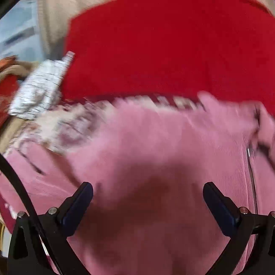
Depth check: which is nearer the camera, the white patterned folded cloth at <42, 89> or the floral blanket at <67, 125>? Format: JSON Answer: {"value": "floral blanket"}
How far does the camera sit from the point at <120, 226>, in mm? Format: JSON Answer: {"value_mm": 112}
Find which of the red quilt at <179, 53> and the pink corduroy zip jacket at <169, 148> lies farther from the camera. Format: JSON Answer: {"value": "red quilt"}
The point at <73, 216> closer than the point at <233, 140>? Format: JSON Answer: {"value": true}
